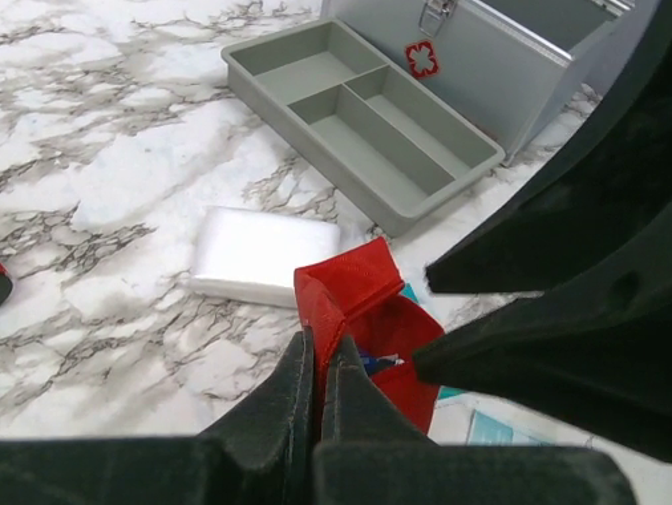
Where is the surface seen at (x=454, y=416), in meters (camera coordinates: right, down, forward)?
(0.079, 0.109, 0.337)

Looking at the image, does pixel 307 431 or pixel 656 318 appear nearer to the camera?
pixel 307 431

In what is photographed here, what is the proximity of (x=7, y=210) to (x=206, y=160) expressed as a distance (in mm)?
147

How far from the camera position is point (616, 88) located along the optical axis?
0.437 ft

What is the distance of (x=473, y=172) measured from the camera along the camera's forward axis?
0.441 m

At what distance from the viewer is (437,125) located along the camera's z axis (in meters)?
0.503

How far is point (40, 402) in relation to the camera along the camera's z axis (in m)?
0.292

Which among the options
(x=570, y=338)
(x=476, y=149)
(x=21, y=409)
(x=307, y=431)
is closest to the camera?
(x=307, y=431)

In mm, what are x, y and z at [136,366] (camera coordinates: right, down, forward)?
(-122, 69, 316)

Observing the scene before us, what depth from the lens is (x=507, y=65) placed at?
1.488 ft

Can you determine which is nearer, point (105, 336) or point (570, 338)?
point (570, 338)

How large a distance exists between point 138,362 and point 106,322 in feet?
0.115

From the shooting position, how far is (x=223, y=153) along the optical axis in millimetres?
441

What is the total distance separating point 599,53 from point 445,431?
0.405 metres

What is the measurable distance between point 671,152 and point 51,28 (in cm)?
53.4

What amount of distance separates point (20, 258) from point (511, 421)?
344 mm

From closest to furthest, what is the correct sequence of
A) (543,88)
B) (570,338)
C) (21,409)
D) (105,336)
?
(570,338)
(21,409)
(105,336)
(543,88)

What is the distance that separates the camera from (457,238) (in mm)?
438

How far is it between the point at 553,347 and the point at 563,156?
0.181ft

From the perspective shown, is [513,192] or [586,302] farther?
[513,192]

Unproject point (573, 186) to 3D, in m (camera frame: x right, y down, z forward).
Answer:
(0.067, -0.018, 0.146)

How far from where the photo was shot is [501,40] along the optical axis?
44.5 cm

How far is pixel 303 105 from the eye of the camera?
0.459 meters
